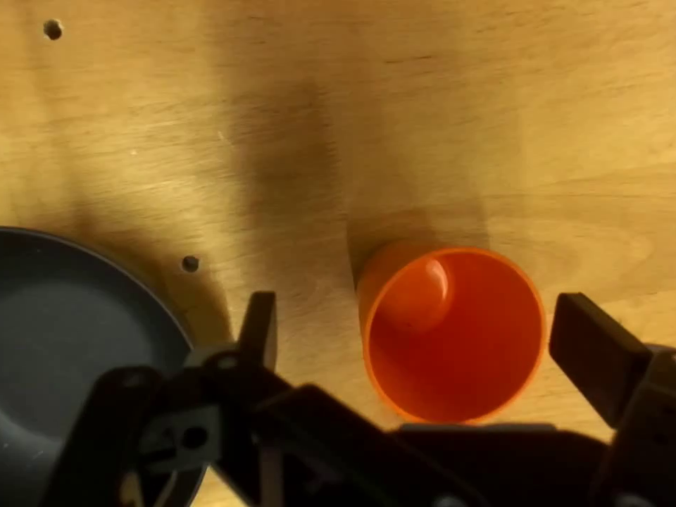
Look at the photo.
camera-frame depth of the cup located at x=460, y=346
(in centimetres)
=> 26.0 cm
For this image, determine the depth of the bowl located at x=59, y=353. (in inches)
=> 10.8 in
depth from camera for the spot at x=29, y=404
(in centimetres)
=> 27.8 cm
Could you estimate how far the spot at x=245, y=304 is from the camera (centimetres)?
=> 28.2 cm
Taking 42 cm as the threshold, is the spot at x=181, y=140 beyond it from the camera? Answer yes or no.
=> no
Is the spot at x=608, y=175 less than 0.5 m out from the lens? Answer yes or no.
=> yes
